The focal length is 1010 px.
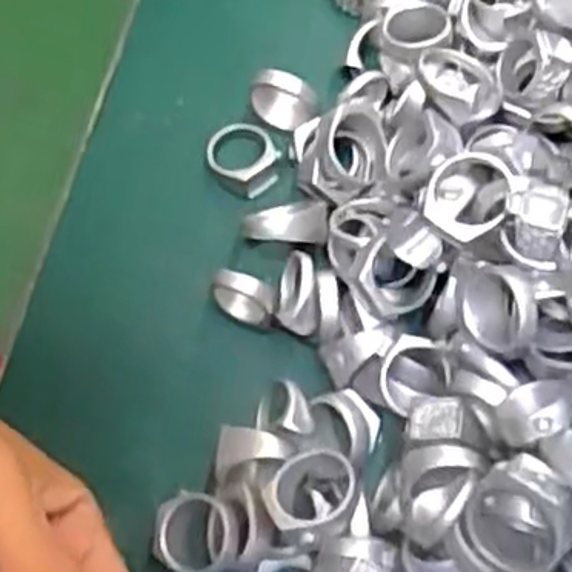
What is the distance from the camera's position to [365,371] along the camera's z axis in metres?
0.305

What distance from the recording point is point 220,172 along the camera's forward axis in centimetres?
33.5

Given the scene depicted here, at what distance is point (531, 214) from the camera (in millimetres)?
265

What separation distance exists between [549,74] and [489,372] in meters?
0.089

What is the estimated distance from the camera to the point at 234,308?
0.323 m

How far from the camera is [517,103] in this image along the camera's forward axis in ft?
0.996

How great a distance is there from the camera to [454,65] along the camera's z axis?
314mm

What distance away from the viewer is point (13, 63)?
1155mm

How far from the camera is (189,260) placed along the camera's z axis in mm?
333

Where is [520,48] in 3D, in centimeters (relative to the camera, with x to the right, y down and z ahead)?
(7.2, -7.3, 30.5)

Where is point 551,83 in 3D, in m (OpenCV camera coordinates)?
(0.078, -0.060, 0.295)

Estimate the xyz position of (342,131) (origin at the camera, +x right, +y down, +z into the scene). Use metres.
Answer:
(0.018, -0.051, 0.326)

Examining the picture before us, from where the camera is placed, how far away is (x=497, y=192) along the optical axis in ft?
0.941
